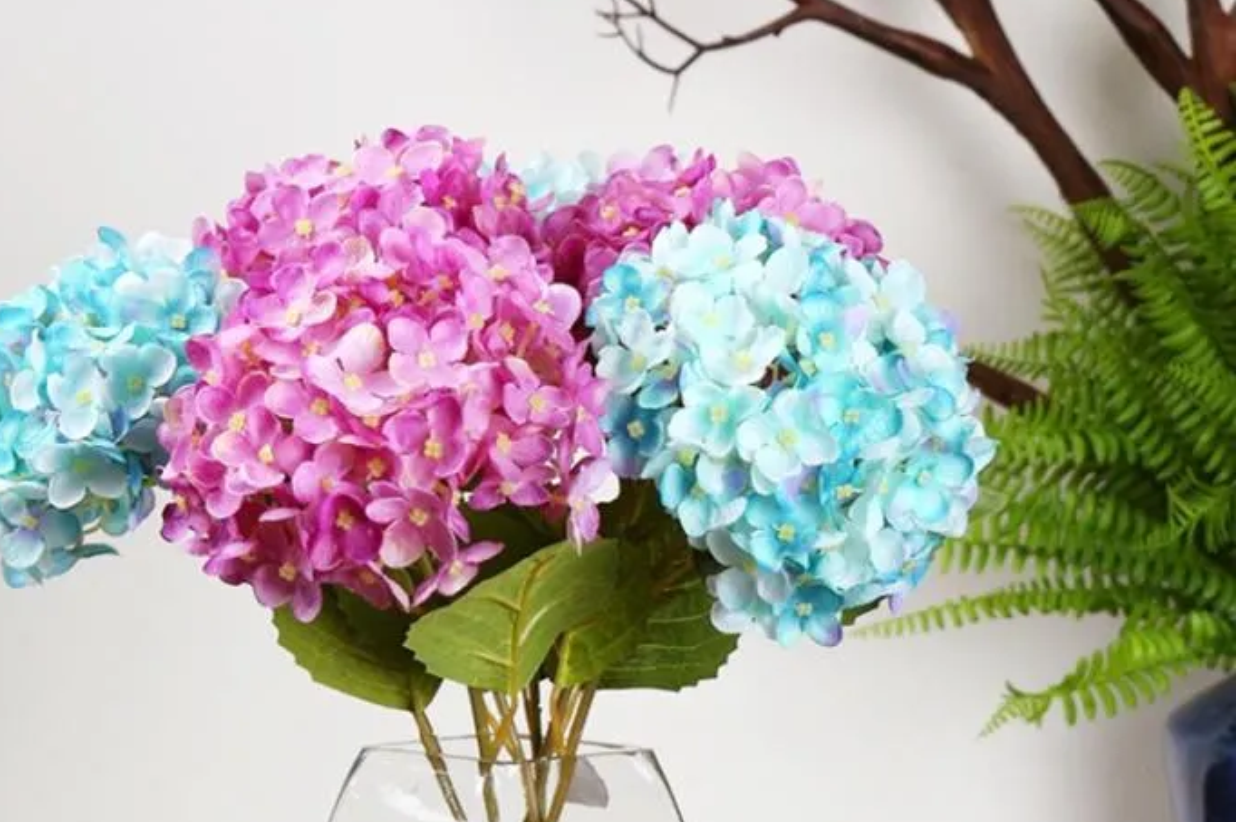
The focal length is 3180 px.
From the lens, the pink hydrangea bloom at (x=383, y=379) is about 103.9cm away.
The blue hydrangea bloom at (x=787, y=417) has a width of 14.6cm.
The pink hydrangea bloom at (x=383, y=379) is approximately 14.1cm in width.
